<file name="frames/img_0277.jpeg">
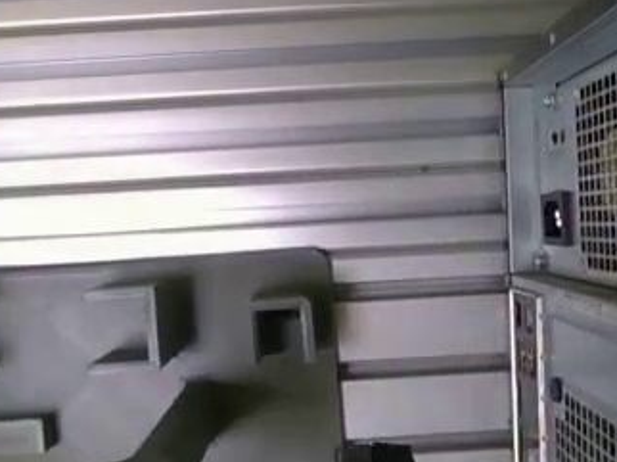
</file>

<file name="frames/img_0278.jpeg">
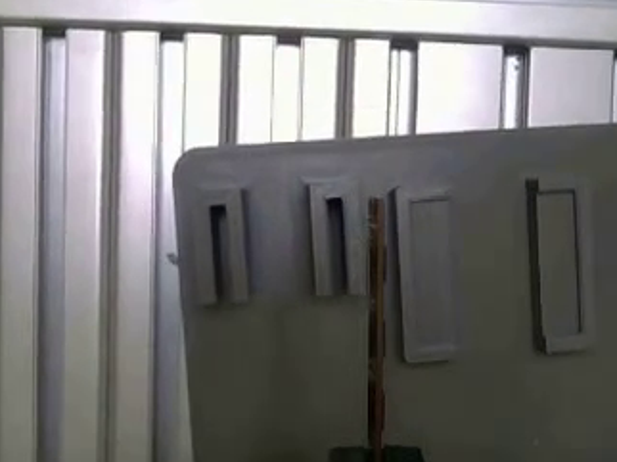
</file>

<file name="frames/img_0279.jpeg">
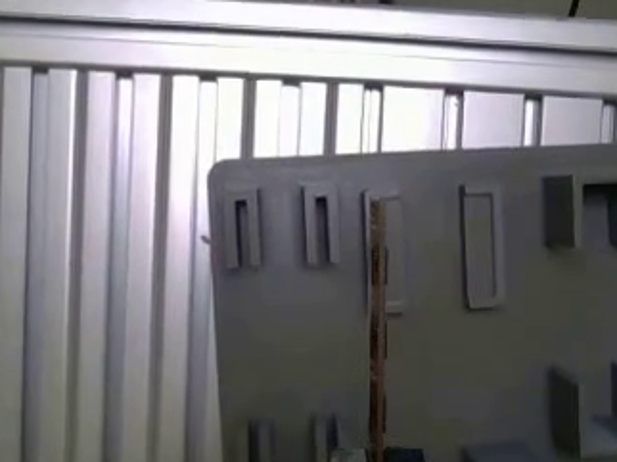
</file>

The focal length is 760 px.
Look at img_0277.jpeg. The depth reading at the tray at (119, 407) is 371 mm.
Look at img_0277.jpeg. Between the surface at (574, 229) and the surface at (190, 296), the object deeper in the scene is the surface at (190, 296).
